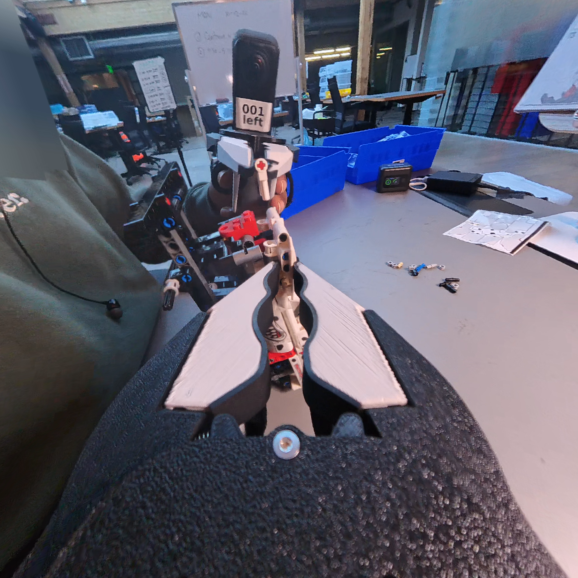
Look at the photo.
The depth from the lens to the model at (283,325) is 15.8 centimeters.
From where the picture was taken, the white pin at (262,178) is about 14.7 centimeters away.
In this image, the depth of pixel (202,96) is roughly 207.7 centimeters.
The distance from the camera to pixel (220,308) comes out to 9.7 centimeters.
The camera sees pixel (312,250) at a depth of 44.1 centimeters.
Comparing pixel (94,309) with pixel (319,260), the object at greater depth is pixel (319,260).
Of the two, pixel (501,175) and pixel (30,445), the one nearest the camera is pixel (30,445).
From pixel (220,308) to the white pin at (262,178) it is 9.0 centimeters.
